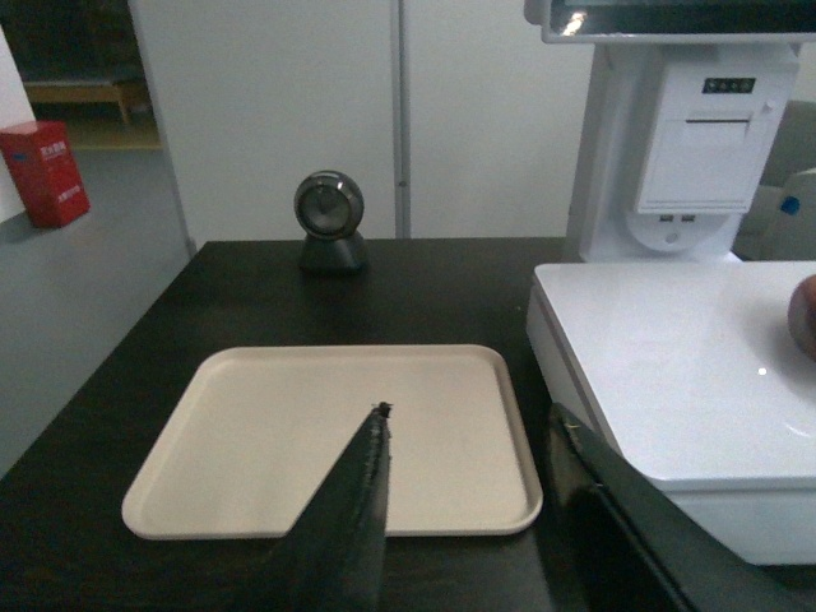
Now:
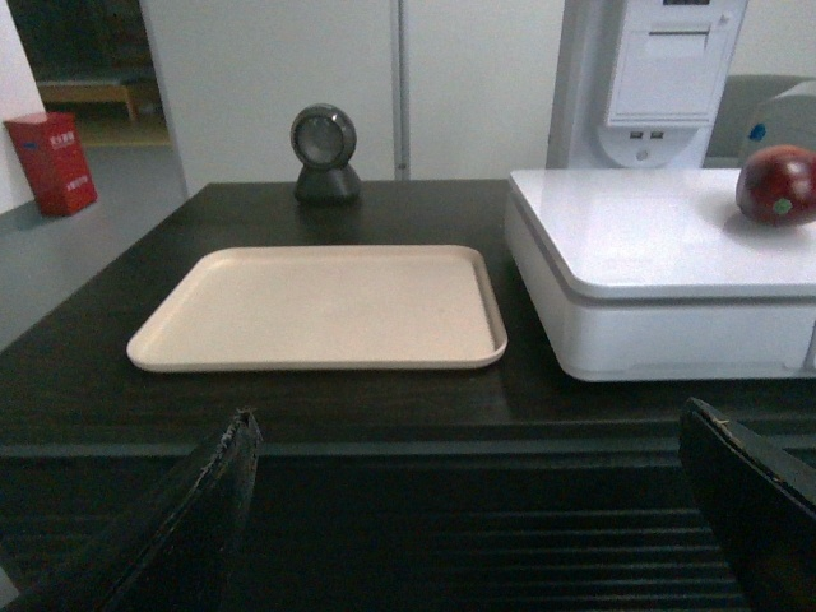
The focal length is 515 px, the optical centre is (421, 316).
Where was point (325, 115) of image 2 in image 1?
[331, 184]
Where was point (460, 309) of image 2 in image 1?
[485, 438]
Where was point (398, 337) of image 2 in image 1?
[420, 482]
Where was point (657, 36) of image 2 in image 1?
[694, 124]
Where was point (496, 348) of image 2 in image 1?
[531, 507]
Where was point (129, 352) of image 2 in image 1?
[124, 512]
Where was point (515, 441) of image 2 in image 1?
out of view
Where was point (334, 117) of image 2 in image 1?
[340, 186]
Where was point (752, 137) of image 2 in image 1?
[785, 208]
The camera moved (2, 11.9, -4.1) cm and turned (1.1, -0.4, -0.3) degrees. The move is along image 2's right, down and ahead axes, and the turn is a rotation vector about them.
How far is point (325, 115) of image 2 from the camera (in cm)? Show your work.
Match in image 1: (331, 184)
Lens distortion: small
Corrected for the turn = (331, 184) rotated by (-1.1, 0.4, 0.3) degrees = (336, 194)
Parallax in y = 194 - 115 = 79 px
Pixels from centre = 194 - 316 = -122 px
Depth = (focal length × move down - pixels from centre × move ahead) / parallax = (515 × 11.9 - (-122) × (-4.1)) / 79 = (6128.5 - 500.2) / 79 = 5628.3 / 79 = 71.2 cm
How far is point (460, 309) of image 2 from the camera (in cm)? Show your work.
Match in image 1: (485, 438)
Lens distortion: small
Corrected for the turn = (485, 438) rotated by (-1.1, 0.4, 0.3) degrees = (488, 449)
Parallax in y = 449 - 309 = 140 px
Pixels from centre = 449 - 316 = 133 px
Depth = (focal length × move down - pixels from centre × move ahead) / parallax = (515 × 11.9 - 133 × (-4.1)) / 140 = (6128.5 - (-545.3)) / 140 = 6673.8 / 140 = 47.7 cm
